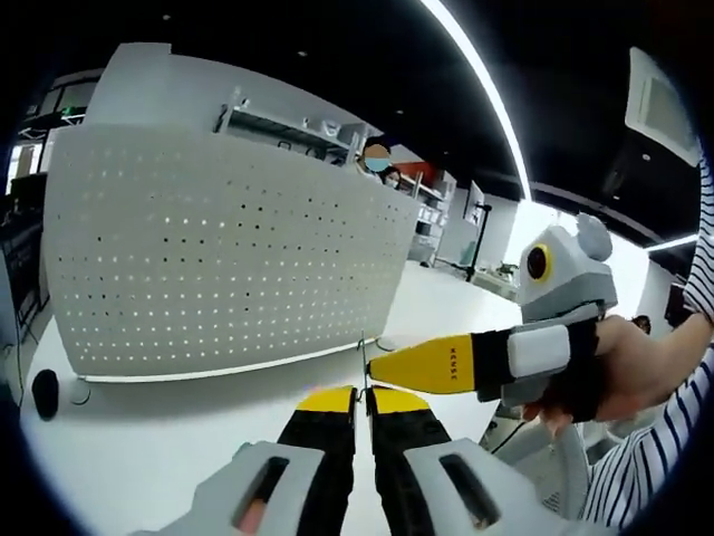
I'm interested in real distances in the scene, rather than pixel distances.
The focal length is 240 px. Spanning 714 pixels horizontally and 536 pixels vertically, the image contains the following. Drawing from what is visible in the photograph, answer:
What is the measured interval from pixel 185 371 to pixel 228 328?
113 mm

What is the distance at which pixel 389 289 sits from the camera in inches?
22.50

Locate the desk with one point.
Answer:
(134, 447)

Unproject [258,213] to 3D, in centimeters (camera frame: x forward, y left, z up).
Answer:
(29.8, 14.0, 8.4)

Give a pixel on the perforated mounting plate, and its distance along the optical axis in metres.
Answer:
(223, 251), 0.283 metres

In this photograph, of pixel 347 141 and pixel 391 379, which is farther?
pixel 347 141

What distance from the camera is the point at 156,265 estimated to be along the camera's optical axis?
22.0cm

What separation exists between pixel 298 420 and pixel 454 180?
5.574 metres

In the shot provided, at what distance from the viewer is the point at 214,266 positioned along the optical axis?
280 mm

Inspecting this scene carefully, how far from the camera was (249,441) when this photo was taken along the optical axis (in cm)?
23.5

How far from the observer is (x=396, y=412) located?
0.078 m

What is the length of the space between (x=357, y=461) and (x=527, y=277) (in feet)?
1.005

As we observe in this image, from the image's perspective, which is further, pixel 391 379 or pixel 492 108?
pixel 492 108

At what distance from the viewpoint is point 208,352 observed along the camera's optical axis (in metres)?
0.308

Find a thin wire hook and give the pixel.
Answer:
(364, 357)

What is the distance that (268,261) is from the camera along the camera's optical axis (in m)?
0.336

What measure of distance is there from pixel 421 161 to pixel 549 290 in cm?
484.5

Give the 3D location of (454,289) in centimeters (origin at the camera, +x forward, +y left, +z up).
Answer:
(145.2, -61.7, -9.6)

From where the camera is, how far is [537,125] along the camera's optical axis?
2021 millimetres

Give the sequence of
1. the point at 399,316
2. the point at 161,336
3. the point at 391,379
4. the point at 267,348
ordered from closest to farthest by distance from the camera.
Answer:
the point at 391,379 < the point at 161,336 < the point at 267,348 < the point at 399,316
